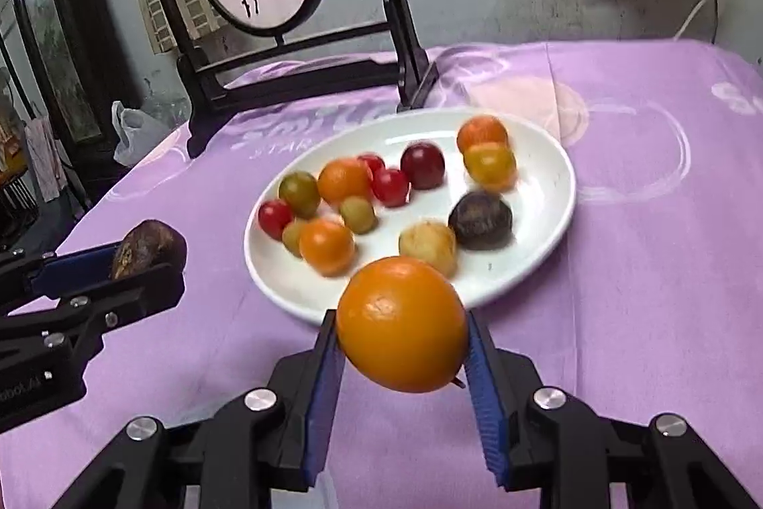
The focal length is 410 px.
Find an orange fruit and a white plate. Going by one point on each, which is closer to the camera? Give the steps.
Orange fruit: at (402, 325), depth ≈ 9.9 cm
White plate: at (540, 201), depth ≈ 29.4 cm
Comparison: 9.9 < 29.4
Closer to the camera: orange fruit
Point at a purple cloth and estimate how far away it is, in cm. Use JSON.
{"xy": [723, 283], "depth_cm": 19.7}
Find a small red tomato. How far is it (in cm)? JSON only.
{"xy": [276, 213], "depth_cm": 31.3}
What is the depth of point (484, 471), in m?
0.17
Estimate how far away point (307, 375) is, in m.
0.09
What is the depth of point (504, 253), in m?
0.27
